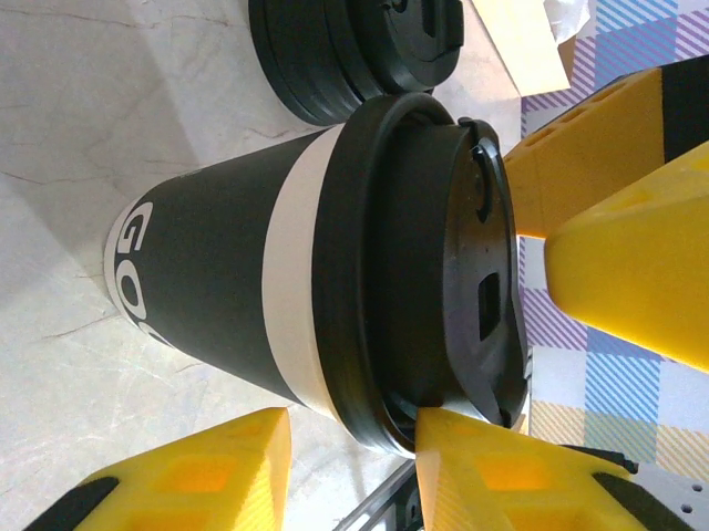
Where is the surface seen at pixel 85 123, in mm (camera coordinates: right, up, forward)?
(-89, 49, 146)

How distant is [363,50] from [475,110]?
29.0 centimetres

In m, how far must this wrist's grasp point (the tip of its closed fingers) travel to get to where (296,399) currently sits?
0.014

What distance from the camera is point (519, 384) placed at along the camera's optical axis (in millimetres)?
112

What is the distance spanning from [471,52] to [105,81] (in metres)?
0.368

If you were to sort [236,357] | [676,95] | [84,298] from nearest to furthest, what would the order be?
[236,357] → [676,95] → [84,298]

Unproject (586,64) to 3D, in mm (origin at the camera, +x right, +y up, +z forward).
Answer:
(327, 277, 590)

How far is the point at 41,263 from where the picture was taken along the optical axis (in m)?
0.137

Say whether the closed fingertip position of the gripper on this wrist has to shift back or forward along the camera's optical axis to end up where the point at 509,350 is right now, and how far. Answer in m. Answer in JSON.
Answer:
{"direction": "forward", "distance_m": 0.021}

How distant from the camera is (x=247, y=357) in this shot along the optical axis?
9.8cm

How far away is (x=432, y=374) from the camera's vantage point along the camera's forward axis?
0.078 meters

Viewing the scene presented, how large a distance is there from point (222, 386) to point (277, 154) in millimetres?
131

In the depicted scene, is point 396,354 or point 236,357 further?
point 236,357

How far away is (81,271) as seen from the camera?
147 mm

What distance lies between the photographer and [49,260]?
13.9 centimetres

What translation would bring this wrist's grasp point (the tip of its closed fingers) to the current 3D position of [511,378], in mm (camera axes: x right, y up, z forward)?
(41, 6, 18)

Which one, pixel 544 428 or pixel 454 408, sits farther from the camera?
pixel 544 428

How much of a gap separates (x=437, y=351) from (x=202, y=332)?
2.42 inches

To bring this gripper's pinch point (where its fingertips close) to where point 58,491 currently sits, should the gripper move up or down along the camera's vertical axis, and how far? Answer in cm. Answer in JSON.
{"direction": "down", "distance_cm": 4.0}

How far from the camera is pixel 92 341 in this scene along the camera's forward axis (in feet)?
0.493

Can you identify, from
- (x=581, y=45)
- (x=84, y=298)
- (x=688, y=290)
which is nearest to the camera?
(x=688, y=290)

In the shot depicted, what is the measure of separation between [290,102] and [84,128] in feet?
0.331

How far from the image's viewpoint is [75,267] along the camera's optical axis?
0.476ft

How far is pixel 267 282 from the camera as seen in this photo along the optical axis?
0.278ft

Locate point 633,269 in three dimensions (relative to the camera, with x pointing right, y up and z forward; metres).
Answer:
(0.042, 0.000, 0.063)

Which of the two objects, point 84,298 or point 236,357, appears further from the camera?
point 84,298

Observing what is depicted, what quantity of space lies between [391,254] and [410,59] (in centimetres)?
14.5
